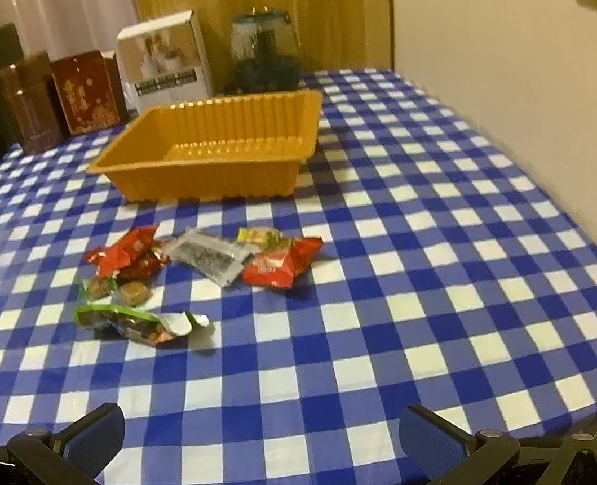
The z-distance from the camera to the spot at [227, 38] is 78.3 cm.
Out of the spot at [218, 35] and the spot at [502, 407], the one further from the camera is the spot at [218, 35].
Taking depth into account, the spot at [227, 38] and the spot at [159, 8] are 15.2 cm apart.
